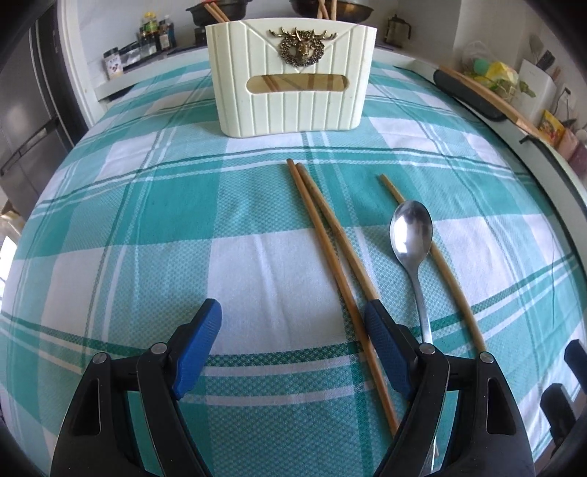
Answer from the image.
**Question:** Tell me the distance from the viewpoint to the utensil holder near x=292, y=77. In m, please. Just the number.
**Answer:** 0.167

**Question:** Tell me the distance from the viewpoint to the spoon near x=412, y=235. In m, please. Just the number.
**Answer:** 0.134

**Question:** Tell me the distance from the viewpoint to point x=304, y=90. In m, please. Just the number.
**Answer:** 0.180

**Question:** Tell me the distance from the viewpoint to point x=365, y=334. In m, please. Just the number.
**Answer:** 0.110

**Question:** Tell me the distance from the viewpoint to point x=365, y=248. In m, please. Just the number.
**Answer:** 0.144

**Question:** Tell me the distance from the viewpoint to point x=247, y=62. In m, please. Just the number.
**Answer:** 0.146

